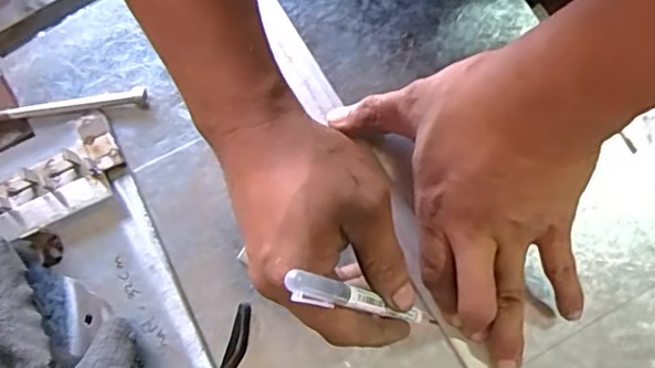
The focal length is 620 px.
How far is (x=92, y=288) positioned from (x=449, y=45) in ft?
0.990

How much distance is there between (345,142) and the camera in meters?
0.343

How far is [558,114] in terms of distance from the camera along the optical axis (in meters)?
0.333

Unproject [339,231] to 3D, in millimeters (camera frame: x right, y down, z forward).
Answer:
(6, 25, 323)

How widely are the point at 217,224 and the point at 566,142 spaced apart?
0.223 meters

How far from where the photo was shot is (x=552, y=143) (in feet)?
1.115

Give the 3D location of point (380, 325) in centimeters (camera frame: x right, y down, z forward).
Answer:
(2.9, 8.0, 35.3)

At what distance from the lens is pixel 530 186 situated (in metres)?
0.347

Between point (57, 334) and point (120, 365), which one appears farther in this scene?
point (57, 334)

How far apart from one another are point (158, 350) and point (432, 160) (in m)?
0.216

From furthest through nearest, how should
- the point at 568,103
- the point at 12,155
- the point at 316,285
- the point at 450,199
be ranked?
1. the point at 12,155
2. the point at 450,199
3. the point at 568,103
4. the point at 316,285

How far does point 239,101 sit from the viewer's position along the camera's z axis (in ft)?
1.074

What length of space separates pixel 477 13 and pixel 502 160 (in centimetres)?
15.7

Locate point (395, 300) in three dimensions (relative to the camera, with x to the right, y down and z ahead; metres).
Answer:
(0.038, 0.065, 0.349)

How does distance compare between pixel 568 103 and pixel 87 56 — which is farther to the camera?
pixel 87 56

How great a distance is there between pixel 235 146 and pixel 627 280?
282mm

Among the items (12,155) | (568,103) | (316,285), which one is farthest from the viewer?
(12,155)

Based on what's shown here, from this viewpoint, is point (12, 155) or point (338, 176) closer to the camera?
point (338, 176)

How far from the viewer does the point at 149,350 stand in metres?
0.404

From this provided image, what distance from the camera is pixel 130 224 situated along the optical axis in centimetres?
42.1

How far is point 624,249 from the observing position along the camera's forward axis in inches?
17.06

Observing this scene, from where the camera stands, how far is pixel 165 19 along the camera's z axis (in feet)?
1.076

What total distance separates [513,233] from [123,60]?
288 millimetres
